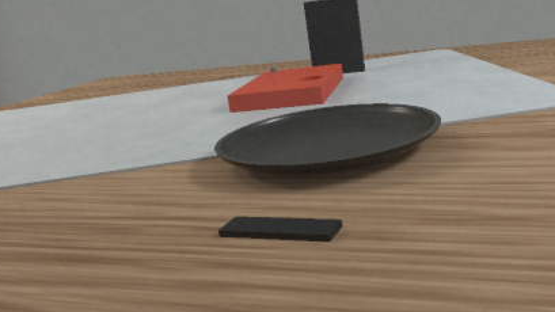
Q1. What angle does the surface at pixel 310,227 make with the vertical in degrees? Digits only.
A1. 89

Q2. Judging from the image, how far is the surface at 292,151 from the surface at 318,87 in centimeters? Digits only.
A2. 18.5

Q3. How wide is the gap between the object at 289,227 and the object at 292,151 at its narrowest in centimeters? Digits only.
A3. 5.0

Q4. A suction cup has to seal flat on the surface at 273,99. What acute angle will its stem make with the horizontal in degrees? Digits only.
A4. 0

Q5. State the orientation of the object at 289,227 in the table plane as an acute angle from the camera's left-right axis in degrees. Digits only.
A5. 26

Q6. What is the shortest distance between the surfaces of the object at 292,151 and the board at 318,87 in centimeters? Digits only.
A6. 9.3

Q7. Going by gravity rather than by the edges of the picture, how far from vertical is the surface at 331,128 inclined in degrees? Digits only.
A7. 88

